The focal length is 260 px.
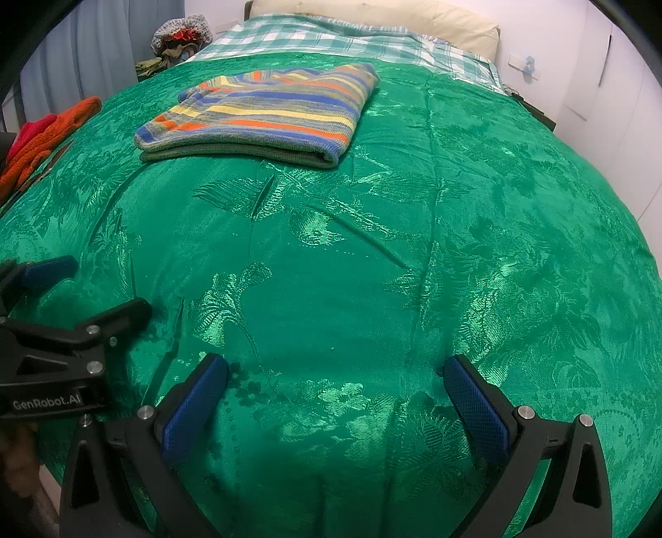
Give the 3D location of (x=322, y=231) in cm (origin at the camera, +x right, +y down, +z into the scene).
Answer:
(-0.6, -2.5, 12.9)

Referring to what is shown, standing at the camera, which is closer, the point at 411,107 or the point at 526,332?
the point at 526,332

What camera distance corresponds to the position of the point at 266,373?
0.310 ft

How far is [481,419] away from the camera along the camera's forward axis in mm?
66

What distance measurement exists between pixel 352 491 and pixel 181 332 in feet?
0.322

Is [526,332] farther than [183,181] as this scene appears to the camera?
No

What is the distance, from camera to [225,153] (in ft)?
0.529

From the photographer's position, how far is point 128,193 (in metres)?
0.138

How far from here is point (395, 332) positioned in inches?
4.16

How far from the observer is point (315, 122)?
167 millimetres

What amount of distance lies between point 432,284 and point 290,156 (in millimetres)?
121

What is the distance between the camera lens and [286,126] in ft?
0.524

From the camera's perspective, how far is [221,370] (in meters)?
0.090

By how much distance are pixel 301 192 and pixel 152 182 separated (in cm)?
12.0

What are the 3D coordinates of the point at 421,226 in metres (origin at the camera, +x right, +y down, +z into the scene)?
(0.049, -0.031, 0.137)

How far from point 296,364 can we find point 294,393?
0.012 m

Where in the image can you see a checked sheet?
(331, 37)

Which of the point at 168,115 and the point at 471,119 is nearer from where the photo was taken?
the point at 168,115
